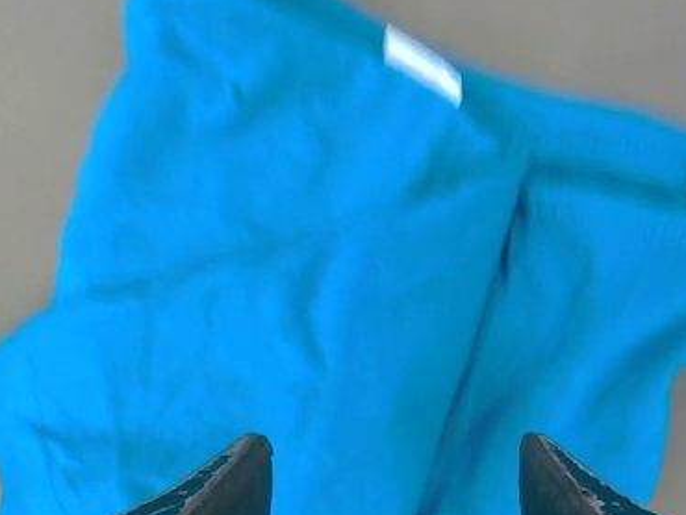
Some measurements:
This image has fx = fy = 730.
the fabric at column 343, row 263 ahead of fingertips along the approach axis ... 2 in.
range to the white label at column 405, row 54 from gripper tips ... 4 in.
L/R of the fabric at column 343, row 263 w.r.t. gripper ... Left.
